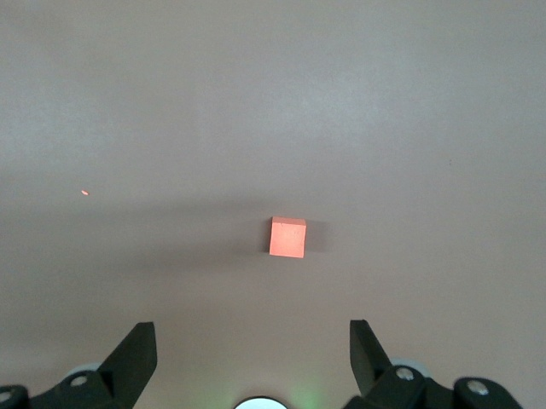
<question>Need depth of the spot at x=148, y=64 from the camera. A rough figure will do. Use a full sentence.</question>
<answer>As far as I can tell, the spot at x=148, y=64 is 60 centimetres from the camera.</answer>
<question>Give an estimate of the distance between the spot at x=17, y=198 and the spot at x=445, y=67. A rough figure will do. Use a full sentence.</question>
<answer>The spot at x=17, y=198 and the spot at x=445, y=67 are 85 centimetres apart.</answer>
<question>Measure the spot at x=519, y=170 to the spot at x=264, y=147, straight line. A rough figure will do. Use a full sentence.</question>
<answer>The straight-line distance between the spot at x=519, y=170 and the spot at x=264, y=147 is 48 centimetres.</answer>
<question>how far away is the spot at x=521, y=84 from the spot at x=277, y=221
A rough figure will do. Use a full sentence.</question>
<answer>The spot at x=277, y=221 and the spot at x=521, y=84 are 50 centimetres apart.</answer>
